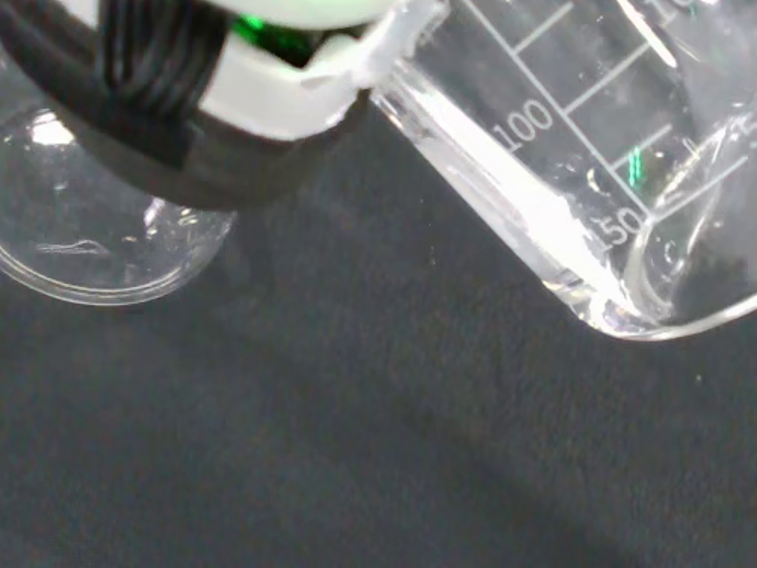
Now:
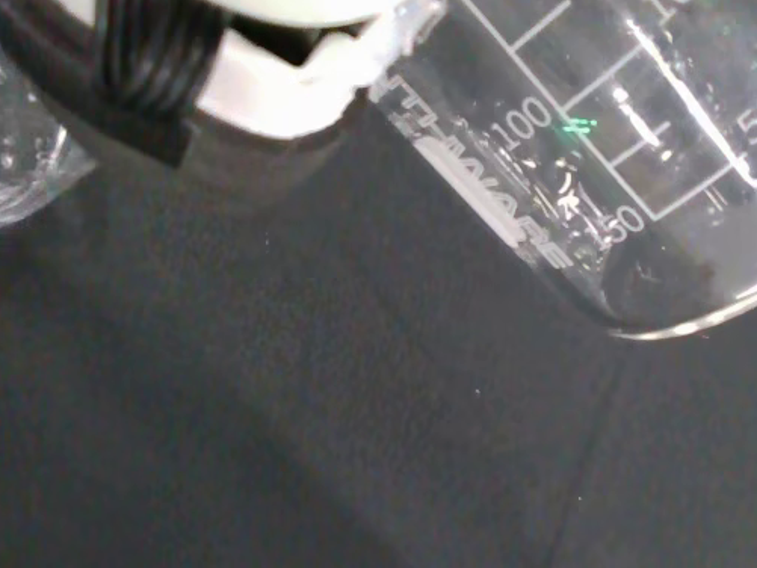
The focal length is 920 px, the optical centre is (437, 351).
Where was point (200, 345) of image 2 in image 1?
[385, 373]
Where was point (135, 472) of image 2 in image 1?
[342, 507]
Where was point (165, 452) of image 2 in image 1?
[369, 484]
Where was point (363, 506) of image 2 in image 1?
[592, 516]
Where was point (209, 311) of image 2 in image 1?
[388, 339]
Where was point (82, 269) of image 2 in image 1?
[257, 318]
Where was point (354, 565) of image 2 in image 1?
out of view
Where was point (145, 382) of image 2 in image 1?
[337, 418]
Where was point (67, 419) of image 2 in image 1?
[266, 463]
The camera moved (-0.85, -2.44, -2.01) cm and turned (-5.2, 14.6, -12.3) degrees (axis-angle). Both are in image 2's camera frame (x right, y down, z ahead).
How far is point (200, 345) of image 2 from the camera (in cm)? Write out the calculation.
Match in image 1: (385, 373)
Lens distortion: small
Without the rotation = (385, 373) rotated by (5.2, -14.6, 12.3) degrees = (148, 250)
Shift in y = 250 - 345 = -95 px
Pixels from centre = 250 - 351 = -101 px
Depth = (focal length * move down - pixels from centre * move ahead) / shift = (920 * (-2.44) - (-101) * (-2.01)) / (-95) = (-2244.8 - 203.01) / (-95) = -2447.81 / (-95) = 25.8 cm
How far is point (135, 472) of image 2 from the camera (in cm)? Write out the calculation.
Match in image 1: (342, 507)
Lens distortion: small
Without the rotation = (342, 507) rotated by (5.2, -14.6, 12.3) degrees = (73, 379)
Shift in y = 379 - 472 = -93 px
Pixels from centre = 379 - 351 = 28 px
Depth = (focal length * move down - pixels from centre * move ahead) / shift = (920 * (-2.44) - 28 * (-2.01)) / (-93) = (-2244.8 - (-56.28)) / (-93) = -2188.52 / (-93) = 23.5 cm
